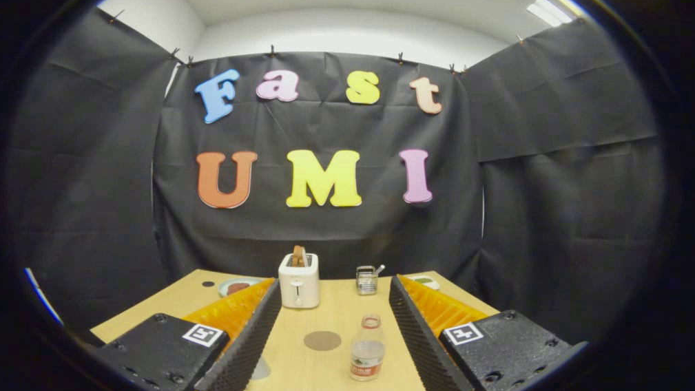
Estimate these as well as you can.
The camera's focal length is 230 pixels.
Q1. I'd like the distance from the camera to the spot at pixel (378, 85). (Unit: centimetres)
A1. 114.2 cm

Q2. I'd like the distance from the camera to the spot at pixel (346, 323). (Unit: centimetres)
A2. 56.4 cm

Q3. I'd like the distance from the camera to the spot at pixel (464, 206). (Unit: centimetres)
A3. 113.6 cm

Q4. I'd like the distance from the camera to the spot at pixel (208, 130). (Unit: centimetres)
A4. 98.4 cm

